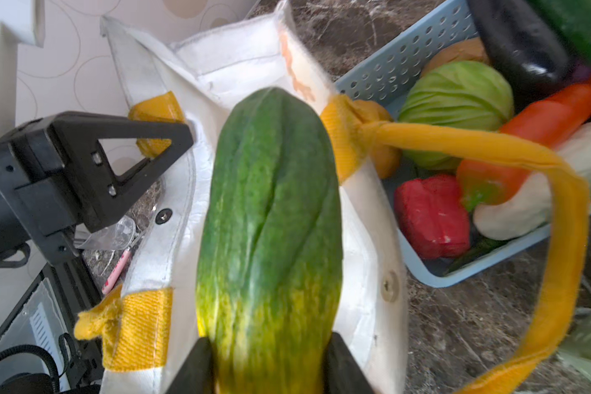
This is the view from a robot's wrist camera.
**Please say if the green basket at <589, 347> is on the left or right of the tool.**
Right.

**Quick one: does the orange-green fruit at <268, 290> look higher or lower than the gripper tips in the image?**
Higher.

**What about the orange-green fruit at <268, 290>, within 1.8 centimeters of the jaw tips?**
No.

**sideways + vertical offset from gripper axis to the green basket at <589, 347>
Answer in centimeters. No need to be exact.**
21 centimeters right, 8 centimeters down.

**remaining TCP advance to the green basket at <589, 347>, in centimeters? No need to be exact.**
6 centimeters.

